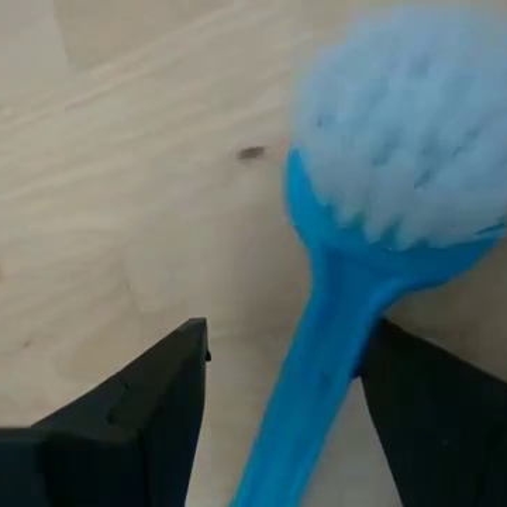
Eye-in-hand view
What distance separates the blue dish brush at pixel (317, 354) from the camera (inches)? Roughly is fine. Leave out the unit.
Answer:
4
